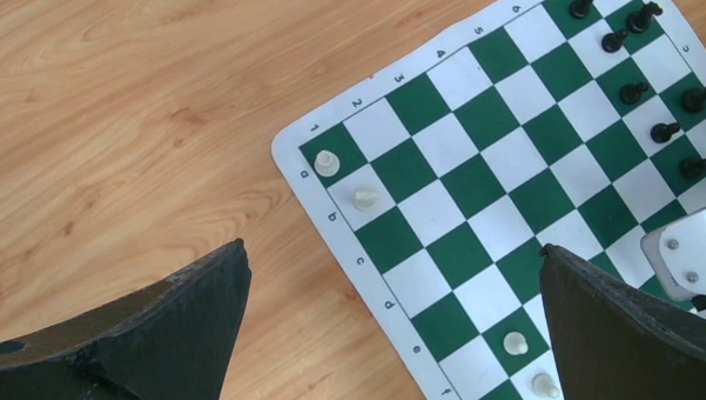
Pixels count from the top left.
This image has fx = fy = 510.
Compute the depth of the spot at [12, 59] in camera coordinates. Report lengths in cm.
39.1 cm, roughly.

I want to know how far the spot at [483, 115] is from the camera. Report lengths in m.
It's roughly 0.377 m from the lens.

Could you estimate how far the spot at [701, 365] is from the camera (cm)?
Maybe 6.8 cm.

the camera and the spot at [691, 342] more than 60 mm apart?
Yes

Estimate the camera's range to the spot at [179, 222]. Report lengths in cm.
Its depth is about 37.4 cm.

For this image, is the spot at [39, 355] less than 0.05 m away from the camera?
No

